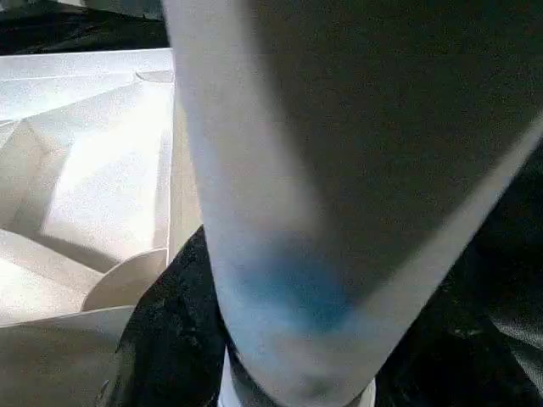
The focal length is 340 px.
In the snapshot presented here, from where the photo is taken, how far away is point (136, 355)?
62 millimetres

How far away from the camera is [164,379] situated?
61mm

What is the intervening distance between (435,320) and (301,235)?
0.128 feet

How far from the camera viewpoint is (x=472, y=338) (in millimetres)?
63

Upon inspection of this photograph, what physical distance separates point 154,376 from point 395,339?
0.151 ft

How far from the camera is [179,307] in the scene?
69 mm

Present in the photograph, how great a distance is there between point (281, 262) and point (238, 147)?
0.020 metres

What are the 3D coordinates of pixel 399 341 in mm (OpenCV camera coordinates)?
(27, 27, 69)

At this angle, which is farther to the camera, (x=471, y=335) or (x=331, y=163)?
(x=471, y=335)

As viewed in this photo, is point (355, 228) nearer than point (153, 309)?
Yes

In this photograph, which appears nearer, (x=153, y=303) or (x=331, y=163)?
(x=331, y=163)

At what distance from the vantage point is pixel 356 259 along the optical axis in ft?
0.160

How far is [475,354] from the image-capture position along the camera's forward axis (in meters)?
0.061

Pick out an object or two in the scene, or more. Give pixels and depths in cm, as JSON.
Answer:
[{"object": "leg", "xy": [280, 212], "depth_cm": 4.7}]

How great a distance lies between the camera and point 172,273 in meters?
0.077

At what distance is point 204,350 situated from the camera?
69 millimetres

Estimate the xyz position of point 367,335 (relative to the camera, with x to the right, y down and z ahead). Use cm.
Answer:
(1.8, 2.3, 6.2)
